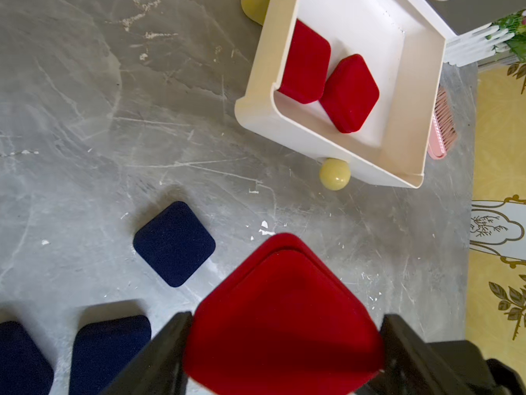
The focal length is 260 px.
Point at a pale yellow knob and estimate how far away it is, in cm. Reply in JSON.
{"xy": [335, 169], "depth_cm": 23.2}
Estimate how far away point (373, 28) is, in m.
0.29
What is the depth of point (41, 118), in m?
0.20
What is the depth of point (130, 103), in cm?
23.3
